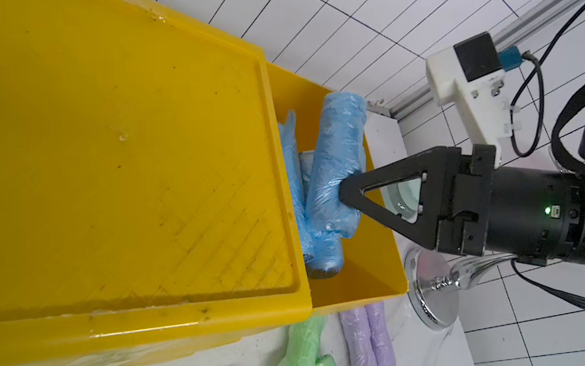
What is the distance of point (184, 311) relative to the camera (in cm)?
17.6

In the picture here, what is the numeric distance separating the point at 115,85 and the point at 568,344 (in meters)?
0.79

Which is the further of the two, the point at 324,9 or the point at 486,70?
the point at 324,9

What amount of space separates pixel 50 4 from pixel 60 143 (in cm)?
7.1

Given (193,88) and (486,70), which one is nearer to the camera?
(193,88)

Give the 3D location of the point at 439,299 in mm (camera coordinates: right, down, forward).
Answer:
(271, 202, 696)

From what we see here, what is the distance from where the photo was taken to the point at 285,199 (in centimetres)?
24.9

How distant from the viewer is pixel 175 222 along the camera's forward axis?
0.642 feet

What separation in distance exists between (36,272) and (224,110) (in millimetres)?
137

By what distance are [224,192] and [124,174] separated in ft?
0.18

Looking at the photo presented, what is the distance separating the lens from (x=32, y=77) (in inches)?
7.07

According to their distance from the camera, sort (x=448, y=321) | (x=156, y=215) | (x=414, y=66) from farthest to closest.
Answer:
(x=414, y=66) → (x=448, y=321) → (x=156, y=215)

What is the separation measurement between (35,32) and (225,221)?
0.404ft

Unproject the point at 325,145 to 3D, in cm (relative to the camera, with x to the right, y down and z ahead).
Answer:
(2.7, -2.6, 30.2)

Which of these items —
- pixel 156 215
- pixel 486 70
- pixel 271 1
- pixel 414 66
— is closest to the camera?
pixel 156 215

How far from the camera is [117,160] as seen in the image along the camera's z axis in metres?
0.19

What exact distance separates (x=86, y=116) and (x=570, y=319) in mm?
784

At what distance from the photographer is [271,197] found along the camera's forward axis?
0.24 meters

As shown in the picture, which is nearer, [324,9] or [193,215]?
[193,215]

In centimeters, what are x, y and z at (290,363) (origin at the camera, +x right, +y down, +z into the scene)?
(-0.2, 19.5, 43.2)

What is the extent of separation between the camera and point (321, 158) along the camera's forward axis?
299 mm

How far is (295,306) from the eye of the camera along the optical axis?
22.0 centimetres

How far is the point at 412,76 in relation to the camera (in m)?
0.84
